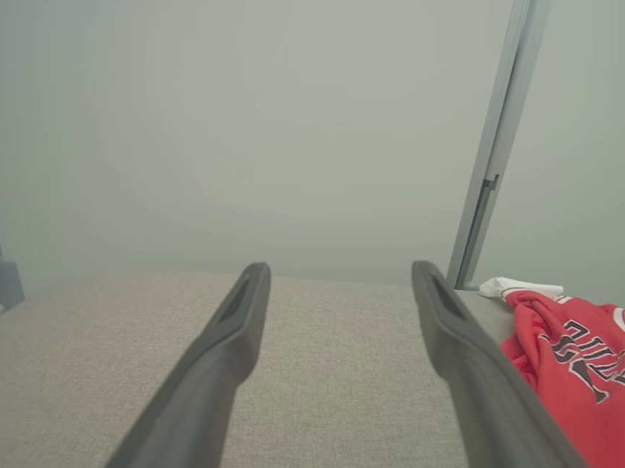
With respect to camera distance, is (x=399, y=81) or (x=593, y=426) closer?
(x=593, y=426)

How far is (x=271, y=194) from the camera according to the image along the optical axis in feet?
2.461

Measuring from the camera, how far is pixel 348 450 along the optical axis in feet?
0.837

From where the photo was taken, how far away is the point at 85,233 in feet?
2.575

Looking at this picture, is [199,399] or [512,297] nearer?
[199,399]

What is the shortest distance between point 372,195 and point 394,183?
0.172 feet

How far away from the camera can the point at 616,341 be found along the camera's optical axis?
0.366 metres

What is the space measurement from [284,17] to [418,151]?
13.82 inches

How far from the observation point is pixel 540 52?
2.109ft

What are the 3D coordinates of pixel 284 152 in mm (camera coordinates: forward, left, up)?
(719, 56, 160)

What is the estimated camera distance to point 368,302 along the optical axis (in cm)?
45.7

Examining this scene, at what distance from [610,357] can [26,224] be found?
3.297 ft

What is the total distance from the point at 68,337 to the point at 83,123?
1.618 feet

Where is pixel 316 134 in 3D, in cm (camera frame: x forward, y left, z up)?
(70.6, -0.8, 19.4)

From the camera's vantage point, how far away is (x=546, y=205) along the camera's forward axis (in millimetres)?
753

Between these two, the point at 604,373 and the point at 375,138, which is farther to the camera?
the point at 375,138

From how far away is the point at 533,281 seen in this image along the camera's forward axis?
0.822 m

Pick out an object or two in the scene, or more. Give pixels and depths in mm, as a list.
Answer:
- jersey (608, 420): 269 mm
